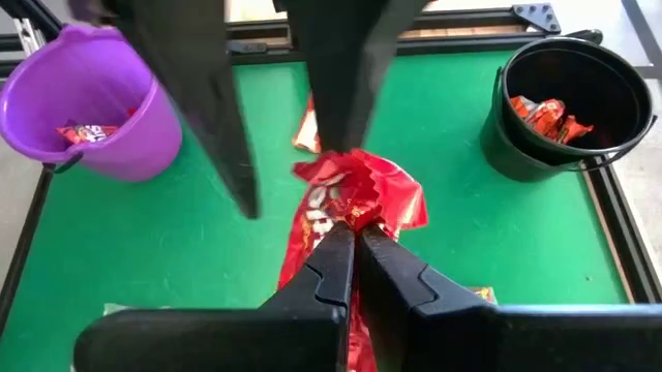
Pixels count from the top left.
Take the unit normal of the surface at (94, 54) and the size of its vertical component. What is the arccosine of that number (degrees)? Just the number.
68
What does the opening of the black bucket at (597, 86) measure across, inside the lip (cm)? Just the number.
14
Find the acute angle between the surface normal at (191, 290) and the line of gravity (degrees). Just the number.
0
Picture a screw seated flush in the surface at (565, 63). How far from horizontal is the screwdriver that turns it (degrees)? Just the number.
6
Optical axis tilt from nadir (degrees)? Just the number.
23
